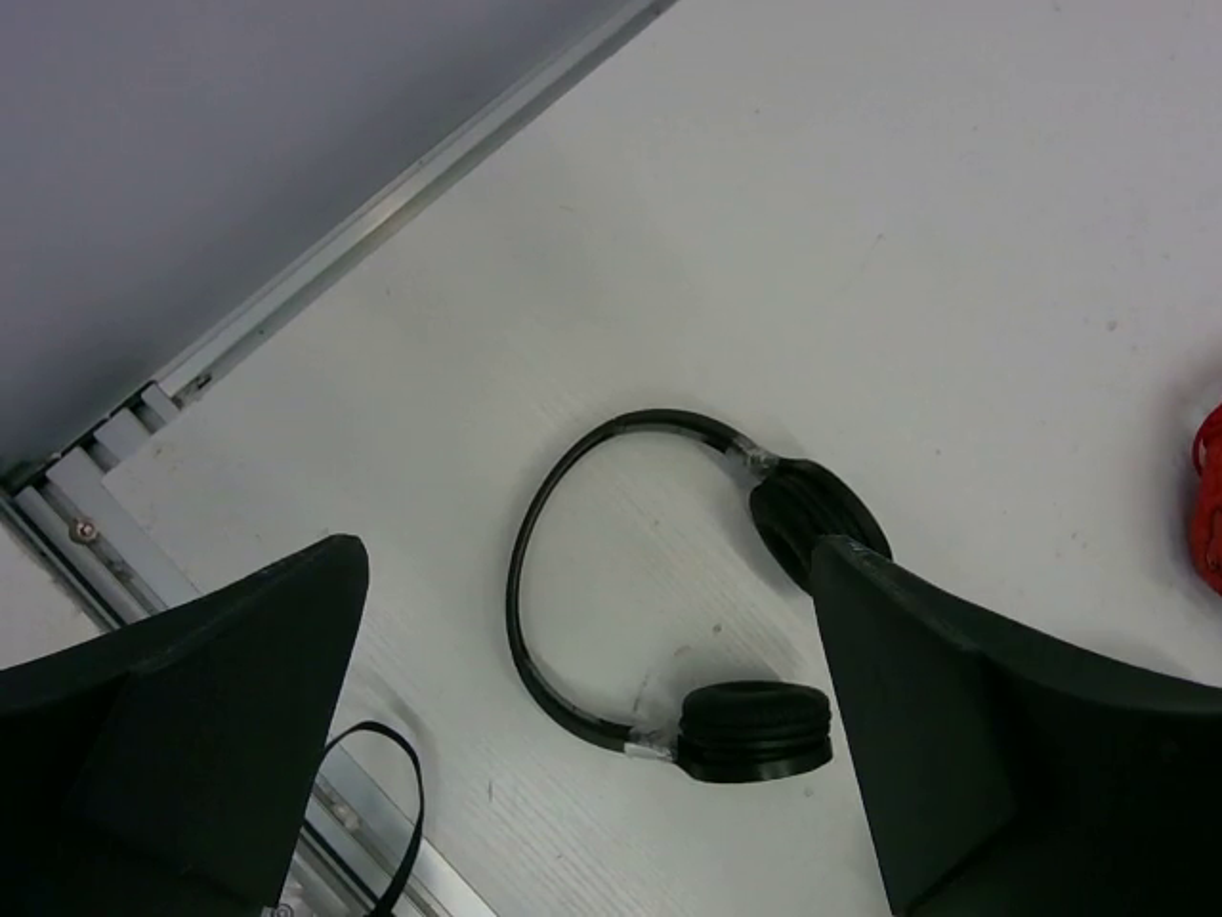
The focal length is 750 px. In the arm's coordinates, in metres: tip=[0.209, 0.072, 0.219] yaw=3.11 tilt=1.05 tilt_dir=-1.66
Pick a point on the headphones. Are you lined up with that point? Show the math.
Headphones: at (745, 730)
Spot straight below the gripper: (562, 574)
Error right in the picture ~ 0.076 m
Error up in the picture ~ -0.068 m
Picture right, in the arm's axes = (cos(yaw), sin(yaw)) = (cos(3.11), sin(3.11)) = (-1.000, 0.032)
Picture up, in the arm's axes = (-sin(yaw), cos(yaw)) = (-0.032, -1.000)
Move = error right * picture right + error up * picture up = 0.076 * (-1.000, 0.032) + (-0.068) * (-0.032, -1.000) = (-0.074, 0.070) m
Target = tip + move = (0.209, 0.072) + (-0.074, 0.070) = (0.135, 0.142) m
Length of the move = sqrt((-0.074)**2 + 0.070**2) = 0.102 m
Lined up (within 0.02 m)? 0.102 >= 0.02, so no
